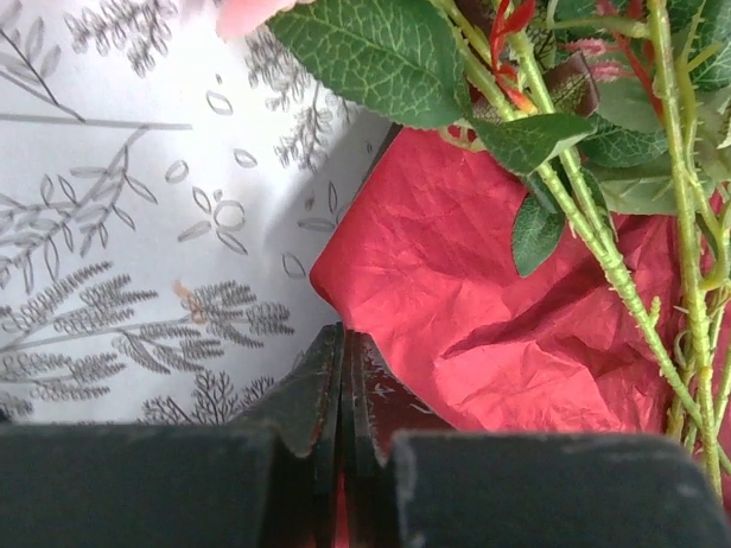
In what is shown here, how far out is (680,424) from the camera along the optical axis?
0.688 ft

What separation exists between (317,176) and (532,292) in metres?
0.085

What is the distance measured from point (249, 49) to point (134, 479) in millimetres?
123

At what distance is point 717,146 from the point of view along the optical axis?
0.140 m

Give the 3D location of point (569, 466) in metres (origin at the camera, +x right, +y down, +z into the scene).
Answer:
(0.013, 0.012, 0.032)

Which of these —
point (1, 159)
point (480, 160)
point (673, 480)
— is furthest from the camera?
point (480, 160)

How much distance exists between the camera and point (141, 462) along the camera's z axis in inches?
1.23

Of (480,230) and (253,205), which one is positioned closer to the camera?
(253,205)

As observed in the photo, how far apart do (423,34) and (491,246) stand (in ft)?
0.241

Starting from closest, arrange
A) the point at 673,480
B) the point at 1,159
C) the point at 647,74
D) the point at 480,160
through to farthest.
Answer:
the point at 673,480, the point at 1,159, the point at 647,74, the point at 480,160

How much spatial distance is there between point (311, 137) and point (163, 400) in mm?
86

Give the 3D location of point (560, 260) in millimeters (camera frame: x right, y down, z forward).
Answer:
(68, -5, 178)

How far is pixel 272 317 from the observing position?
0.152m

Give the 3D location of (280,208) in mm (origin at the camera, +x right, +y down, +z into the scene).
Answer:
(-24, -19, 145)

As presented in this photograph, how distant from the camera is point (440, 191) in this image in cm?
15.5

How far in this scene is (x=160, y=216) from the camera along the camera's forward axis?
0.430ft

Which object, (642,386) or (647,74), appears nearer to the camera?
(647,74)

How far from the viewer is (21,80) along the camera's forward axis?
111mm

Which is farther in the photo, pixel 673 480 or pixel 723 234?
pixel 723 234

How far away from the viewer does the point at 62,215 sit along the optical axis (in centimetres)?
12.1

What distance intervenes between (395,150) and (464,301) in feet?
0.179

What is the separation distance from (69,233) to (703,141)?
170 mm

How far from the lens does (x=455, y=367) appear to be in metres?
0.171
